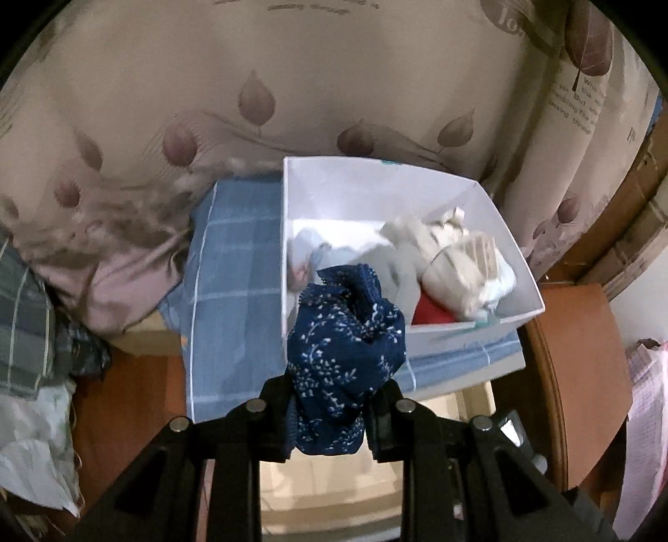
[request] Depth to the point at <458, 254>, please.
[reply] 24.3 centimeters
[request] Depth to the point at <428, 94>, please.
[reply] 24.9 centimeters
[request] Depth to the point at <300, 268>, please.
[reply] 29.6 centimeters
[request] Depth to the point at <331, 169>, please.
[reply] 31.2 centimeters
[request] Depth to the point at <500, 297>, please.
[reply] 27.1 centimeters
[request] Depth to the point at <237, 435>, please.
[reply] 6.4 centimeters
